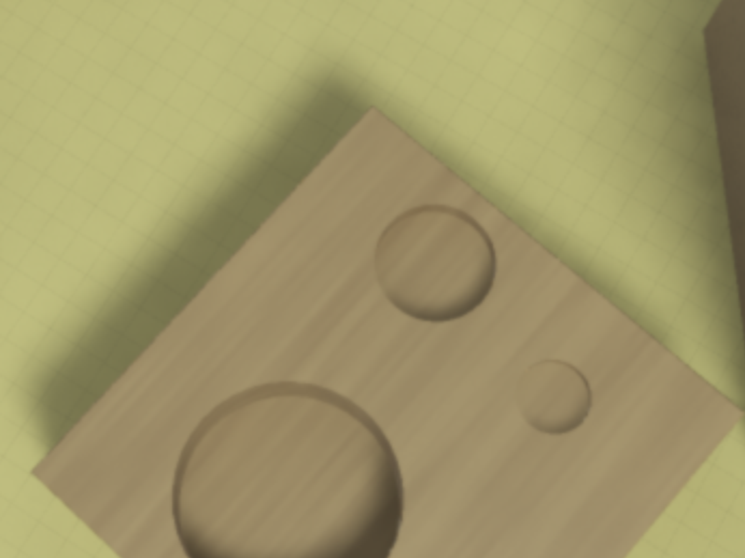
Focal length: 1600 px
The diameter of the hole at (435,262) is 1 inch.
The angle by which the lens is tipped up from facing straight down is 14°.
